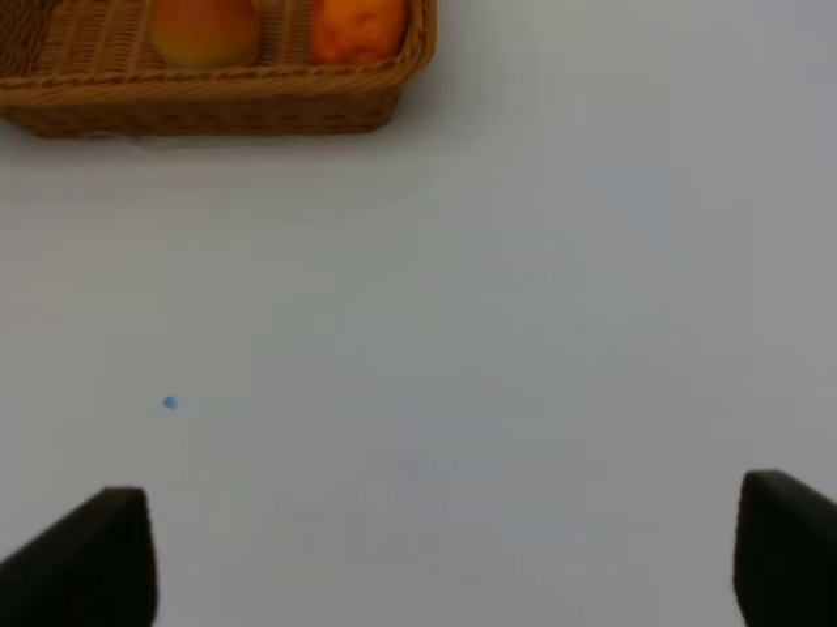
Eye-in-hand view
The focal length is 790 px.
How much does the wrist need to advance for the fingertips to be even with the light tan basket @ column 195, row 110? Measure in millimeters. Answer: Approximately 369 mm
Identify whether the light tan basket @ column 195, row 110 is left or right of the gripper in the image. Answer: Left
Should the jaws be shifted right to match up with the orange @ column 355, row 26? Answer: No
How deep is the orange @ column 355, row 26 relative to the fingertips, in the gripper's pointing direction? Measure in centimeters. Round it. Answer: Approximately 37 cm
